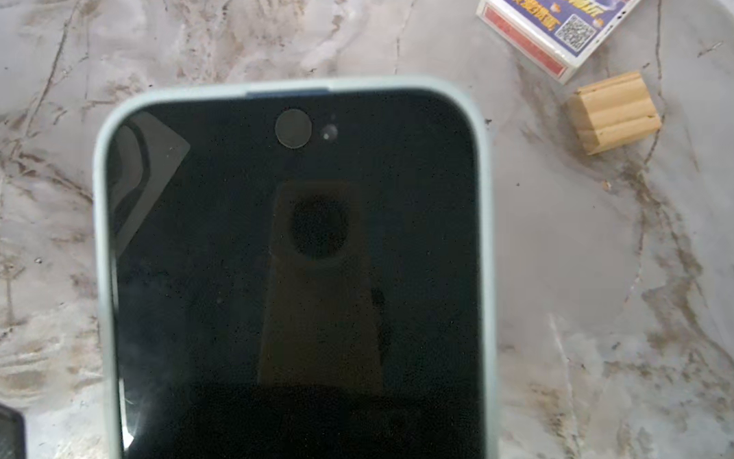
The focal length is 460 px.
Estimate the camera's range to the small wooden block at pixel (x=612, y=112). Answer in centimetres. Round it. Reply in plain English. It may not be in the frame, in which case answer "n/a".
24 cm, roughly.
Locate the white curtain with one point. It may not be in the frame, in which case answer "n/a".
n/a
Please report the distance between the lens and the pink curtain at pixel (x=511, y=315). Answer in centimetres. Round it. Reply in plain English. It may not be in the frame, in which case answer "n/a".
n/a
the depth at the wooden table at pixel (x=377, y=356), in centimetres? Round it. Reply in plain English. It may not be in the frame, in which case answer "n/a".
n/a
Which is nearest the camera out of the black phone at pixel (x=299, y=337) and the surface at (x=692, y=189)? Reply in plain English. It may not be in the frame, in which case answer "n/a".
The black phone at pixel (x=299, y=337) is the nearer one.
